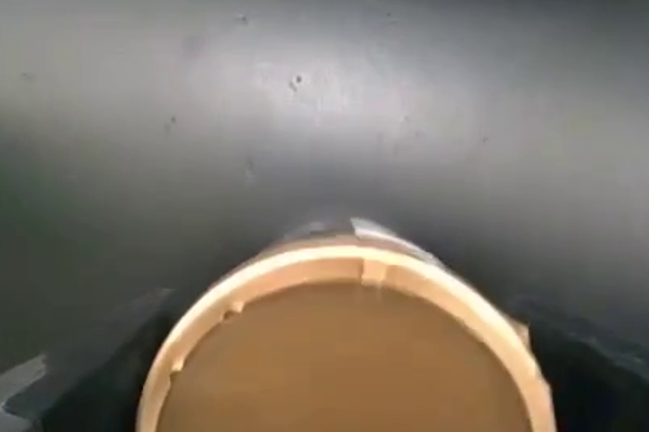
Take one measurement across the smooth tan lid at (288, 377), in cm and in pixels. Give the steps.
Physical span ≈ 5.9 cm
Edge pixels: (150, 377), (538, 377)
Apparent span = 538 - 150 = 388 px
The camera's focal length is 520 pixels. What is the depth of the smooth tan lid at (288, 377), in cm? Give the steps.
Distance from the camera = focal length · physical span / apparent span = 520 · 5.9 / 388 = 7.9 cm
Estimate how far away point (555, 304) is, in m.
0.172
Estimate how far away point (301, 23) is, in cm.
17.3
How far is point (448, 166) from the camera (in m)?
0.172
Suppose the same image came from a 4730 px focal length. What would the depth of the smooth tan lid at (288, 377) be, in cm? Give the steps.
Distance from the camera = focal length · physical span / apparent span = 4730 · 5.9 / 388 = 71.9 cm
